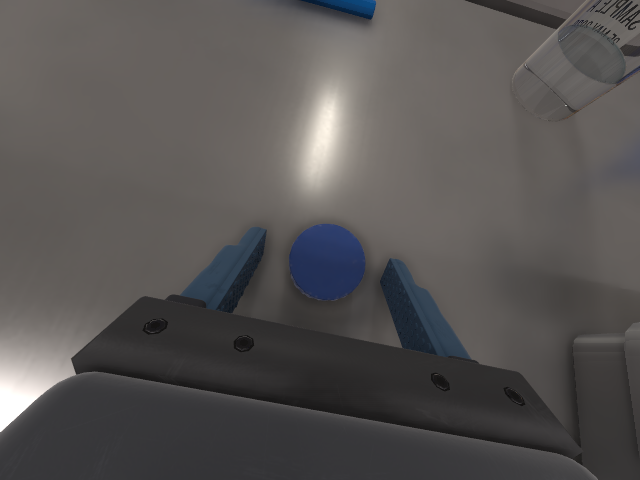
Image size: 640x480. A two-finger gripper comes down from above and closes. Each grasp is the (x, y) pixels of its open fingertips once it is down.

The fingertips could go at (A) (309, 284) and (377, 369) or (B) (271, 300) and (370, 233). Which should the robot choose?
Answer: B

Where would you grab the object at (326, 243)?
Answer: [[288, 230], [358, 302]]

